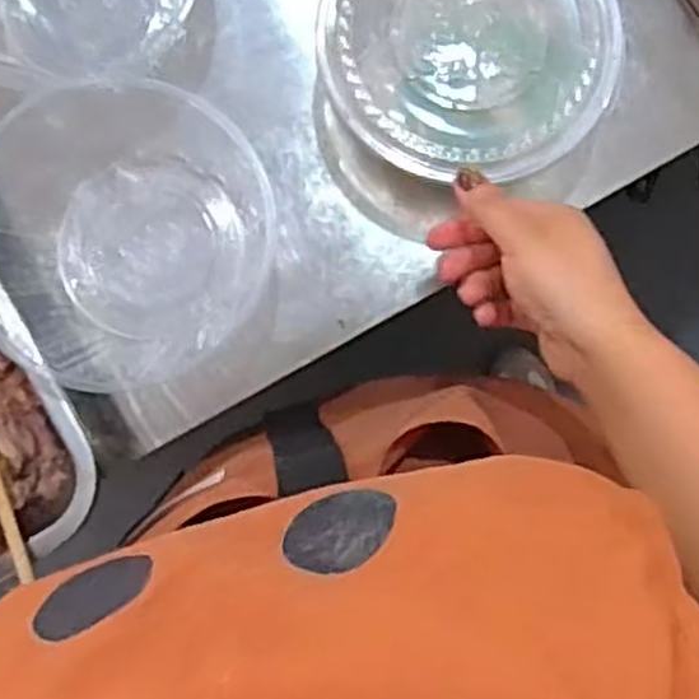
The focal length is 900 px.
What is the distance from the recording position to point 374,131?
0.472m

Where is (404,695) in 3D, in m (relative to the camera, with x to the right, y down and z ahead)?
(0.012, 0.074, 0.201)

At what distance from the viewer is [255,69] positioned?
55.2cm

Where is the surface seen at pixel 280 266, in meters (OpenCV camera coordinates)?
(-0.041, -0.051, 0.547)

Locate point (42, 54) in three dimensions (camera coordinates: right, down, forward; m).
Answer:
(-0.187, -0.182, 0.557)

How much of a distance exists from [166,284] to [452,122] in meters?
0.197

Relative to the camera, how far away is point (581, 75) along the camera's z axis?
0.461 meters

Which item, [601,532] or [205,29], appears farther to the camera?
[205,29]

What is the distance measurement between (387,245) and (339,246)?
0.096ft

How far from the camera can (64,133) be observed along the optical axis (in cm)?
54.8

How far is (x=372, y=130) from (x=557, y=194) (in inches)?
5.62

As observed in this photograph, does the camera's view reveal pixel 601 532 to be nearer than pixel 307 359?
Yes

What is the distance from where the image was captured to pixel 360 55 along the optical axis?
0.471m

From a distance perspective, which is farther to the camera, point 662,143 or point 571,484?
point 662,143

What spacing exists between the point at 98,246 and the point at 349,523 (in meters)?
0.347

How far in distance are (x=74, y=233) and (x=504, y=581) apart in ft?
1.333

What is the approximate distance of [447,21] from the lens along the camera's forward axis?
1.549 feet

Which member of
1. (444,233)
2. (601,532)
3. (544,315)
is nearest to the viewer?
(601,532)

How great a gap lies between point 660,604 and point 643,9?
441mm

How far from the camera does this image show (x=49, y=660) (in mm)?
235

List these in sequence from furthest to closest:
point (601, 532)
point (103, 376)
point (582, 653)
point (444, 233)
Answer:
point (103, 376)
point (444, 233)
point (601, 532)
point (582, 653)

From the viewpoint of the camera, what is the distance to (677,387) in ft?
1.248

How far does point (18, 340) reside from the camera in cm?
50.0
